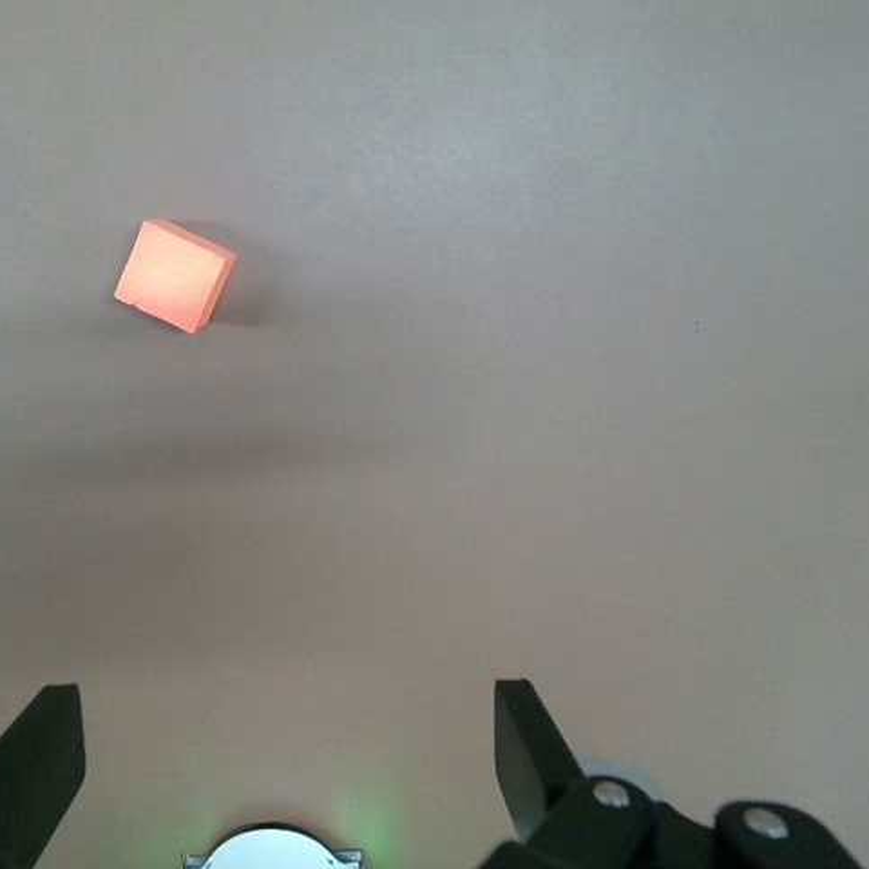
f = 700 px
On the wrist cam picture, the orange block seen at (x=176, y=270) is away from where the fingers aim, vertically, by 5.4 inches up.
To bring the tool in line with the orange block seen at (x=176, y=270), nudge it left.
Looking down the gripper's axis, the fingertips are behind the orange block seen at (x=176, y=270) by 13.6 inches.
